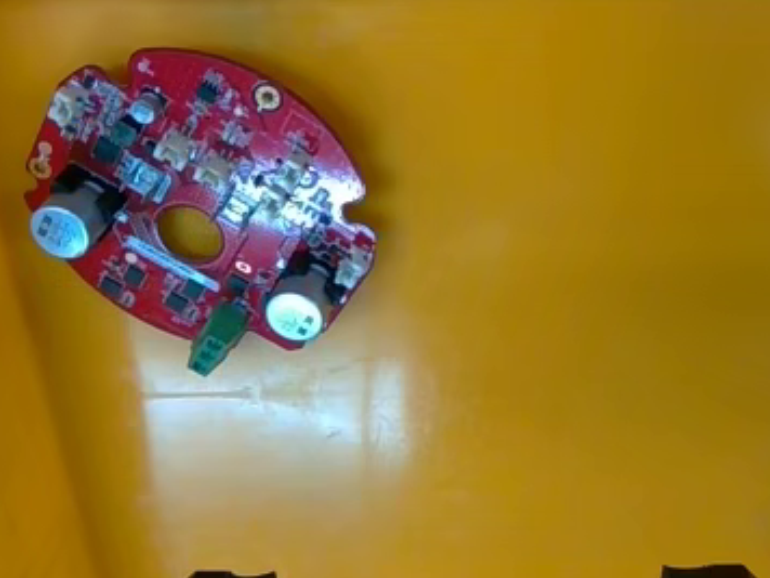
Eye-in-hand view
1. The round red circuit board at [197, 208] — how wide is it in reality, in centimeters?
Roughly 9.0 centimeters
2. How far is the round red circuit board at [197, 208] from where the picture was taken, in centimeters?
Roughly 22.4 centimeters
